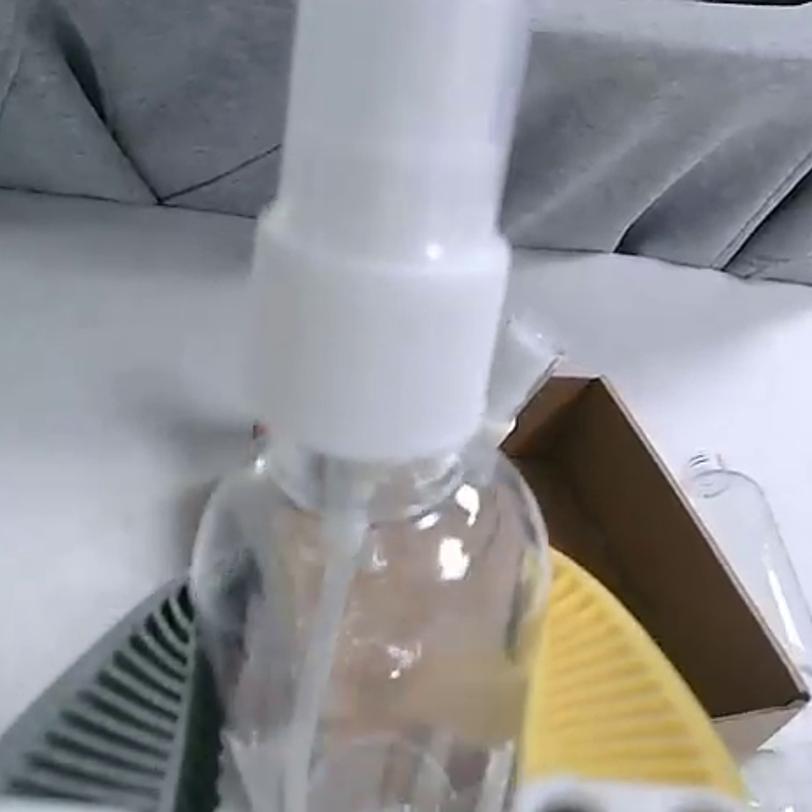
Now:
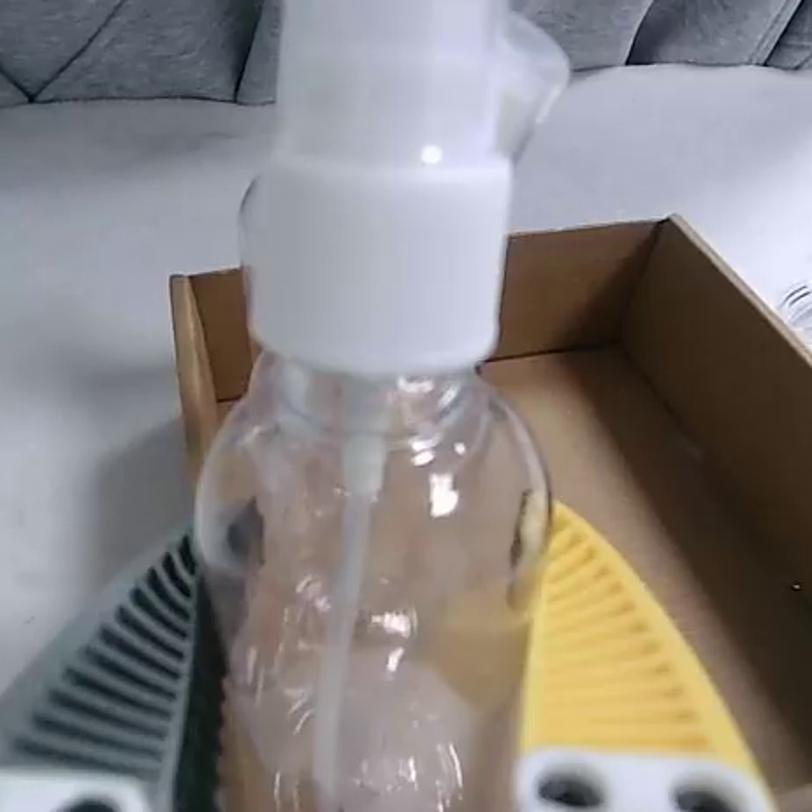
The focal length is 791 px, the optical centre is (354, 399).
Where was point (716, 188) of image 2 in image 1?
[659, 367]
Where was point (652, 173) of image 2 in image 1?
[615, 344]
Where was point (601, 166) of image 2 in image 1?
[578, 330]
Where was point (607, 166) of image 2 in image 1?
[582, 331]
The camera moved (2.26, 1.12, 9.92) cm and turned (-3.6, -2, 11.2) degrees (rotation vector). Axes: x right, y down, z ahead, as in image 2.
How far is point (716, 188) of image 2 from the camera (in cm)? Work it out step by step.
In image 1: (659, 367)
Lens distortion: small
Corrected for the turn = (659, 367) rotated by (3.6, 2, -11.2) degrees = (676, 254)
Parallax in y = 254 − 188 = 66 px
Pixels from centre = 254 − 399 = -145 px
Depth = (focal length × move down − pixels from centre × move ahead) ÷ parallax = (791 × 1.12 − (-145) × 9.92) ÷ 66 = (885.92 − (-1438.4)) ÷ 66 = 2324.32 ÷ 66 = 35.2 cm
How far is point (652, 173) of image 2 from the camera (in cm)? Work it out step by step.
In image 1: (615, 344)
Lens distortion: small
Corrected for the turn = (615, 344) rotated by (3.6, 2, -11.2) degrees = (627, 240)
Parallax in y = 240 − 173 = 67 px
Pixels from centre = 240 − 399 = -159 px
Depth = (focal length × move down − pixels from centre × move ahead) ÷ parallax = (791 × 1.12 − (-159) × 9.92) ÷ 67 = (885.92 − (-1577.28)) ÷ 67 = 2463.2 ÷ 67 = 36.8 cm
